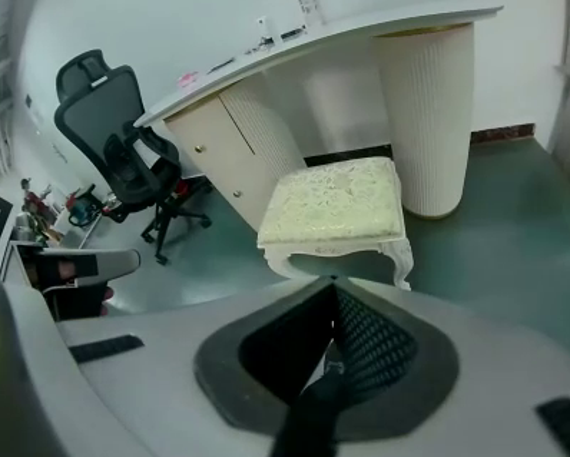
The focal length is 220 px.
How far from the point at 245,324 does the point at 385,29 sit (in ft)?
1.58

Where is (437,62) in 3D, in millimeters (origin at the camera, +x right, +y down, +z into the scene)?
(330, -359, 306)

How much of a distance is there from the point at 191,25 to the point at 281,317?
1204 mm

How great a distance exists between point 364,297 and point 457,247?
80.9 cm

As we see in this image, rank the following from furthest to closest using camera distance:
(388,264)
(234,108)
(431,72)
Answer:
(388,264) > (234,108) > (431,72)

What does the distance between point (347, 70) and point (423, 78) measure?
0.51 m

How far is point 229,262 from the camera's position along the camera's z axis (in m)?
1.13

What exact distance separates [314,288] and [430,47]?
53.0 cm

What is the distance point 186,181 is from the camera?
172.4 cm

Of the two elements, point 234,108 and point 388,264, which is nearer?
point 234,108

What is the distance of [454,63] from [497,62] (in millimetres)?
614

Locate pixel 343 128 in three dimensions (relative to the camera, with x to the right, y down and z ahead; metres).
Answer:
(0.286, -0.507, 0.989)

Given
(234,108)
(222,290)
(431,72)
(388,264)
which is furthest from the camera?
(222,290)

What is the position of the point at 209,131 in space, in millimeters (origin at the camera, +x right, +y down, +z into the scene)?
(-233, -276, 598)

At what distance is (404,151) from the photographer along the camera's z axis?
581mm

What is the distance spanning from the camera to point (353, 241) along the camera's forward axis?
445mm

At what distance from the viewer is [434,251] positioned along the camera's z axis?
2.252 ft

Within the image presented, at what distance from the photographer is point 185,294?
3.744 ft

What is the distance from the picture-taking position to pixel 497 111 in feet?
2.03

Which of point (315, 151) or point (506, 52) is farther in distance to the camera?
point (315, 151)

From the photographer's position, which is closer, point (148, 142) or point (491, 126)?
point (491, 126)

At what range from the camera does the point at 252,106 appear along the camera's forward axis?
604 millimetres

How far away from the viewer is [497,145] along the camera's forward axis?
716 millimetres
